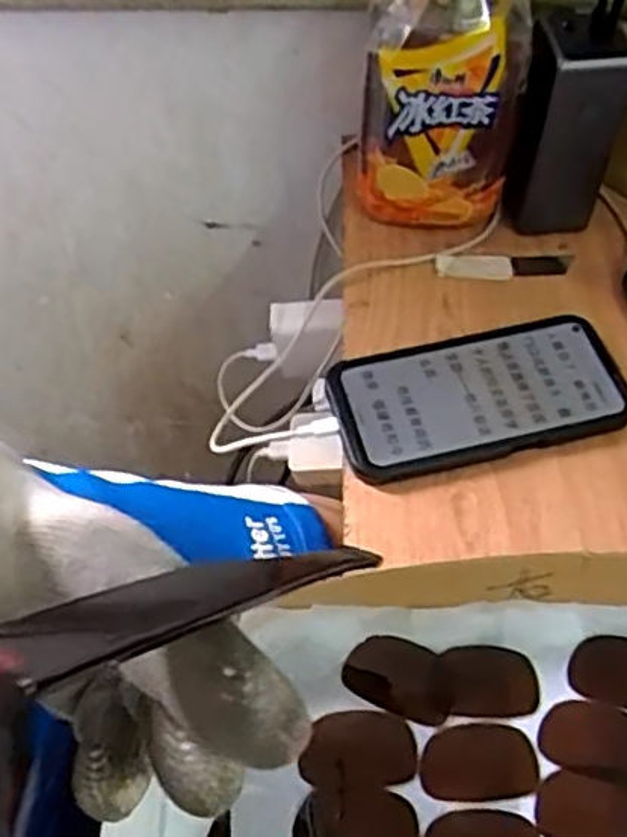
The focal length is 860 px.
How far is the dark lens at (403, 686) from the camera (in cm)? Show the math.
Opposite edges: (346, 658), (453, 703)
Actual size ~ 5.2 cm
Size in pixels = sqrt((453 - 346)**2 + (703 - 658)**2) = 116 px
Distance = focal length * actual size / size in pixels = 860 * 5.2 / 116 = 38.6 cm
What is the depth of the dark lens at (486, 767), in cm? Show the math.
Opposite edges: (419, 763), (538, 763)
Actual size ~ 5.1 cm
Size in pixels = 538 - 419 = 119 px
Distance = focal length * actual size / size in pixels = 860 * 5.1 / 119 = 36.9 cm
